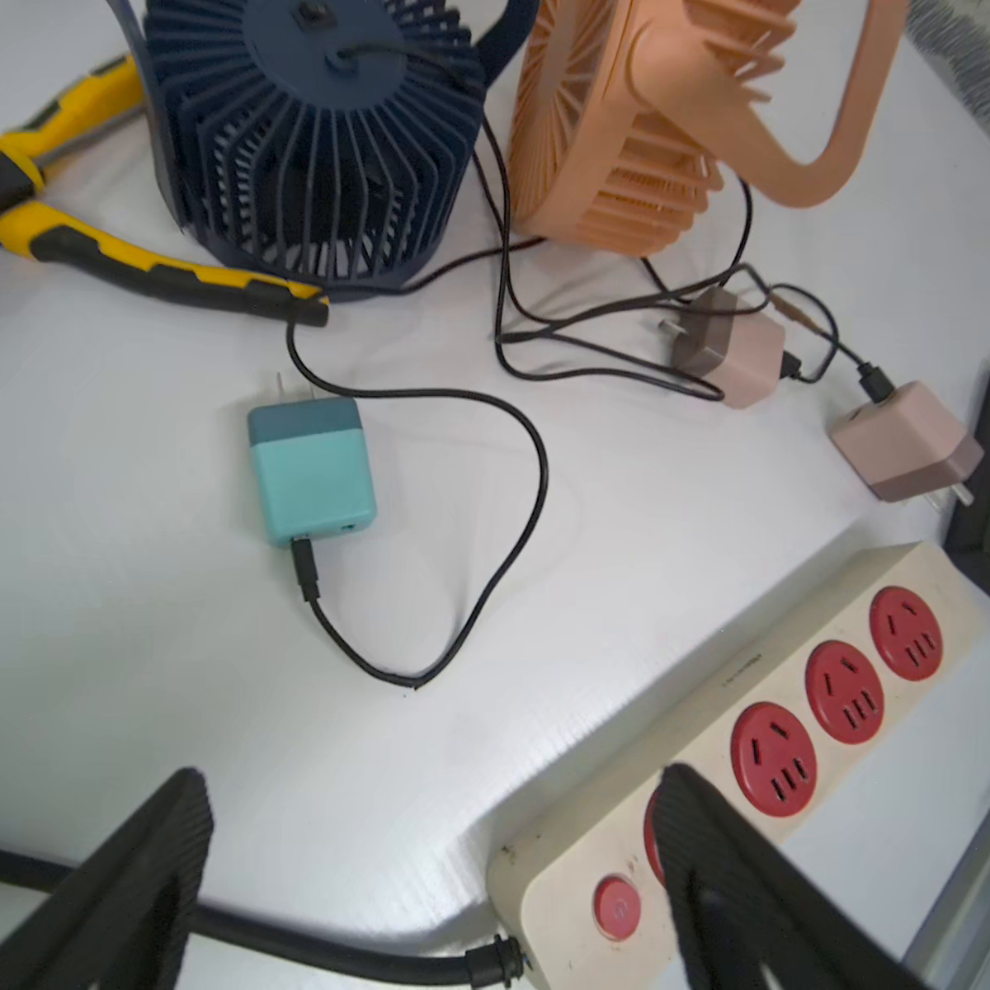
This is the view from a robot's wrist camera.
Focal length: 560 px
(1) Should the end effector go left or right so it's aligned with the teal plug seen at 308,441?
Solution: Left
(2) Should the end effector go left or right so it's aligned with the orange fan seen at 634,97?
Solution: Right
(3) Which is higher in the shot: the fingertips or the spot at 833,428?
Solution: The spot at 833,428
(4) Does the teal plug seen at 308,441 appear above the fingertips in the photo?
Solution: Yes
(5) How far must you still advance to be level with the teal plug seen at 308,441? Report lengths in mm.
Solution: 125 millimeters
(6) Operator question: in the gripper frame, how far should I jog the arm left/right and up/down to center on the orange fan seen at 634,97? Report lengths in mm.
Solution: Right 66 millimeters, up 111 millimeters
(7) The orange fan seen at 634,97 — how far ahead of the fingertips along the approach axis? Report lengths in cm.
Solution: 15.5 centimeters
